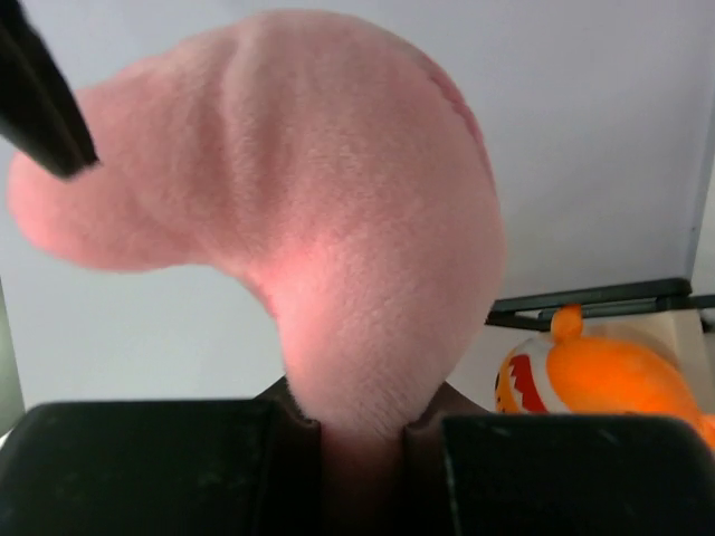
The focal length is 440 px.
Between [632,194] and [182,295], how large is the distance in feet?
2.069

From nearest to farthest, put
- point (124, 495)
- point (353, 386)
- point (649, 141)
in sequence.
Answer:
point (124, 495) → point (353, 386) → point (649, 141)

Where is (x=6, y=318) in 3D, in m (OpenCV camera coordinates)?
(-0.485, 0.068, 0.586)

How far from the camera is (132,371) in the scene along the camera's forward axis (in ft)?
2.011

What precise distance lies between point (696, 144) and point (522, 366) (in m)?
0.423

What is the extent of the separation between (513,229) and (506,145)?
0.113 metres

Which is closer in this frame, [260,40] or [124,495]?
[124,495]

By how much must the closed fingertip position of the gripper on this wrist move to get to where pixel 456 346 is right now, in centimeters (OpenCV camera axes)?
(1.4, -0.7, -8.0)

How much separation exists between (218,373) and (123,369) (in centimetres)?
13.3

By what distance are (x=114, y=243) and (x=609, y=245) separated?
665 mm

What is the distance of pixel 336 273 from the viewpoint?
2.59 inches

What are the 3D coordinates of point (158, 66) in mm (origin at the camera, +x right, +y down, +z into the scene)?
(-33, -33, 70)

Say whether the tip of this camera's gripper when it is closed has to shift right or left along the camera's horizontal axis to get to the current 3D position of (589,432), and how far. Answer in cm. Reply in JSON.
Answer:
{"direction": "right", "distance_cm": 1.6}

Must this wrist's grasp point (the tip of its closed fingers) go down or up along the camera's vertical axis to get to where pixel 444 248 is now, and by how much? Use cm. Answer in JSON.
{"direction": "up", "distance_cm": 2.2}

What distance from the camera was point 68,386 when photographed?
61.4 cm

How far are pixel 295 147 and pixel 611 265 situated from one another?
658 millimetres

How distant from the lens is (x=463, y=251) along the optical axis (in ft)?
0.228

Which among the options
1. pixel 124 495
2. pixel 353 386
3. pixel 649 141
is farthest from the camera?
pixel 649 141

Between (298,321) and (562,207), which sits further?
(562,207)

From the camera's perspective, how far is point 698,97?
1.853ft

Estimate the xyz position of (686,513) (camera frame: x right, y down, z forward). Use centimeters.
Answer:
(2.2, 1.6, 2.9)

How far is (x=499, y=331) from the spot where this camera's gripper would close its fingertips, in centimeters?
52.4

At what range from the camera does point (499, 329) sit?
63.0 centimetres

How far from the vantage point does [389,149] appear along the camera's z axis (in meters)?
0.069

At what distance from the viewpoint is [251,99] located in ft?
0.220

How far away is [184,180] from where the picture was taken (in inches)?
2.57

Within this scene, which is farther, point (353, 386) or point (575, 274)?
point (575, 274)
